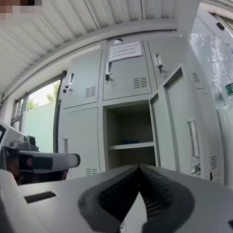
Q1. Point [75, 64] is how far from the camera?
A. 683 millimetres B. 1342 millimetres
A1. A. 683 millimetres

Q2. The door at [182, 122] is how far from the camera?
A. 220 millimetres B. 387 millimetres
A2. A. 220 millimetres

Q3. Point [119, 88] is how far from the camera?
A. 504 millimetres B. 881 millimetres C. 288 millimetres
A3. A. 504 millimetres

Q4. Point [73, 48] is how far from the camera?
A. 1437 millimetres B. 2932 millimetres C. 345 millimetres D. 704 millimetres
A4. A. 1437 millimetres

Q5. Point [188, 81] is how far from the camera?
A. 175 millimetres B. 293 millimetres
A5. A. 175 millimetres

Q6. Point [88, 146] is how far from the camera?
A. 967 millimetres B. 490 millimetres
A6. B. 490 millimetres

